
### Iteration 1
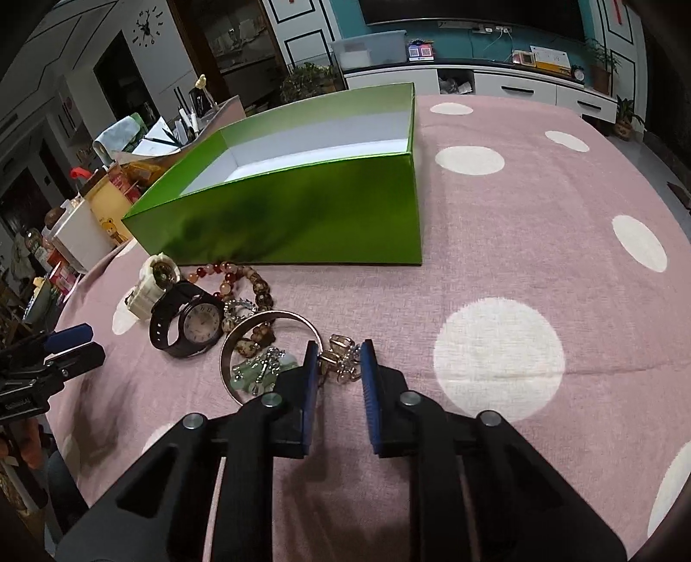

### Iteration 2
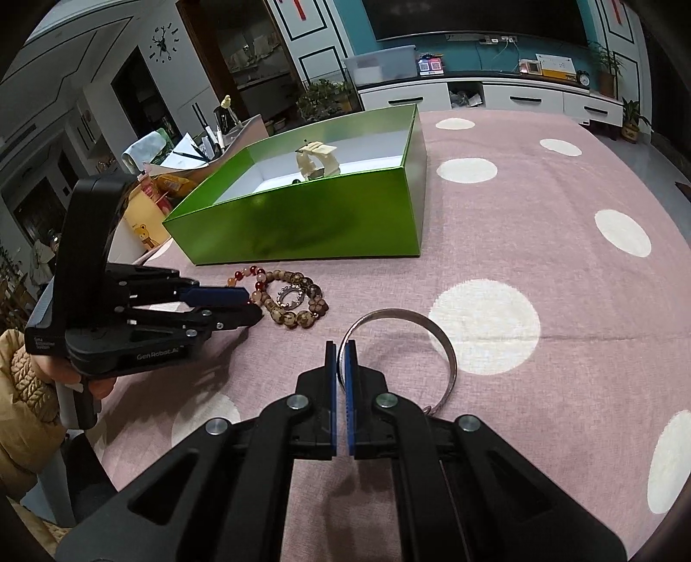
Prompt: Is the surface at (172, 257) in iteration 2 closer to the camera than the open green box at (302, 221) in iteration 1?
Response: No

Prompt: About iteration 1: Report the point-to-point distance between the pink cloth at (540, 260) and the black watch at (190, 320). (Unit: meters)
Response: 0.225

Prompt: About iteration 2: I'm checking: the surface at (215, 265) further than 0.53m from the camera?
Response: No

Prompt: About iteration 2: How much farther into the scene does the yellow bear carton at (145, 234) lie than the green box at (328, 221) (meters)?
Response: 0.196

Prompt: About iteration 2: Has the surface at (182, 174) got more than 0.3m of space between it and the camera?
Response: Yes

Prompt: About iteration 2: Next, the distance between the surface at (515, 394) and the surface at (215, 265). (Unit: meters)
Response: 0.312

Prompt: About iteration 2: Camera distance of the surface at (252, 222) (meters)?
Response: 0.216

